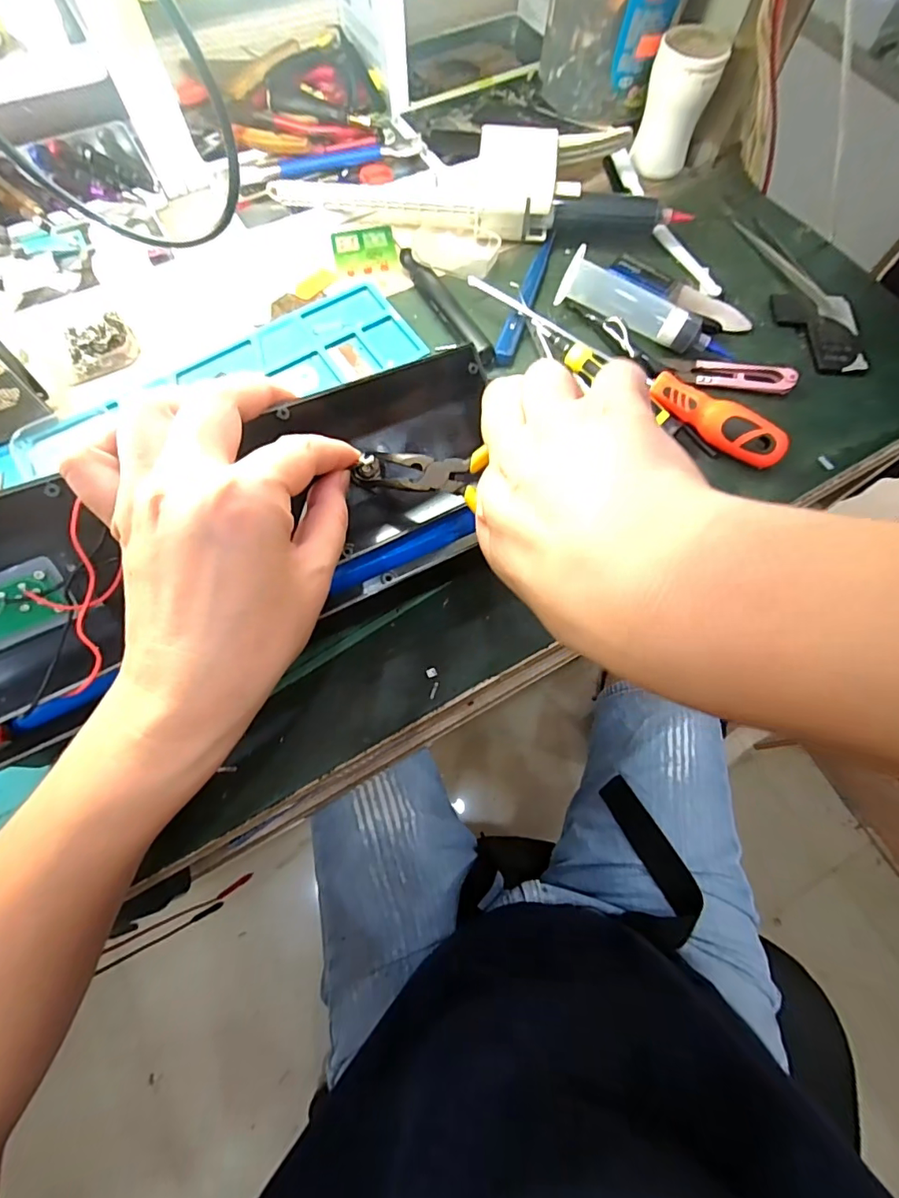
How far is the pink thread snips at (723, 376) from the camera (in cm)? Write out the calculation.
Opposite edges: (662, 371), (797, 383)
Real span ~ 10.0 cm
Span in the image = sqrt((797 - 662)**2 + (383 - 371)**2) = 136 px
Focal length ~ 510 px
Depth = focal length * real span / span in the image = 510 * 10.0 / 136 = 37.5 cm
